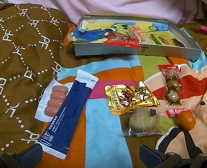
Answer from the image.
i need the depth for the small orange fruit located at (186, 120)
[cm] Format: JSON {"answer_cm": 22.5}
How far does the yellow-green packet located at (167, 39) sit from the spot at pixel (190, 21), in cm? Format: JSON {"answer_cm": 26.3}
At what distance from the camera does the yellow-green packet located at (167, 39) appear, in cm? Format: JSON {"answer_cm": 43.3}
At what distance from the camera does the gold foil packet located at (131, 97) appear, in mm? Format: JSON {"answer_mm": 290}
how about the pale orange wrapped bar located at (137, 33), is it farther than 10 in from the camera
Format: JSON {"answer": true}
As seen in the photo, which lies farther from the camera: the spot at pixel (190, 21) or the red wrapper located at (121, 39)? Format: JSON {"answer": "spot at pixel (190, 21)"}
